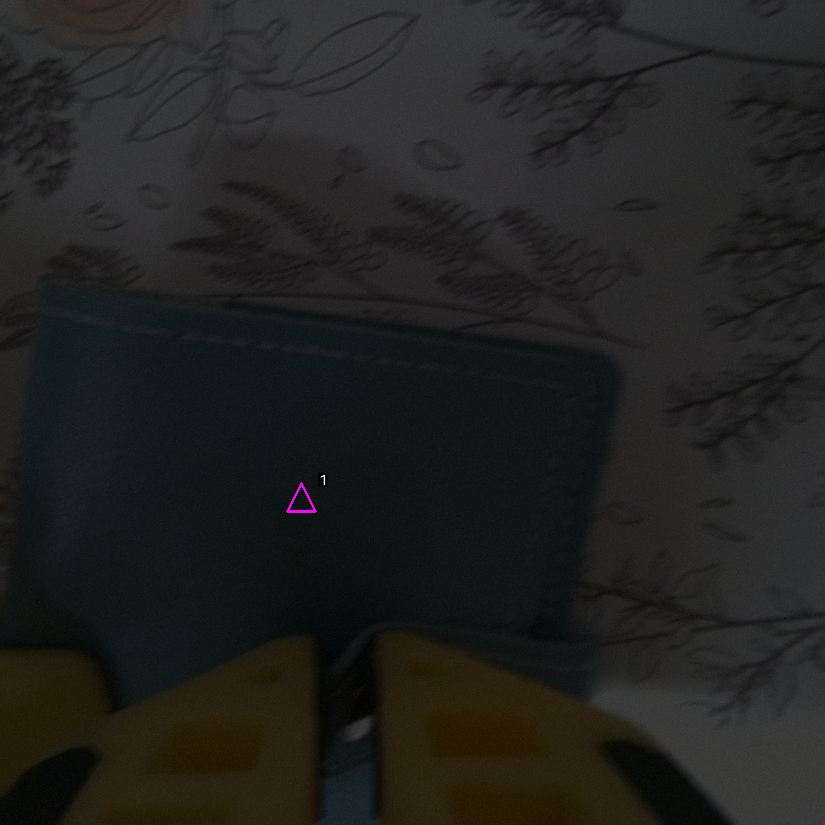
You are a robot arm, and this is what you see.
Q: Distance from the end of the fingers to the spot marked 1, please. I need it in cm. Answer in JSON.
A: {"answer_cm": 2.5}
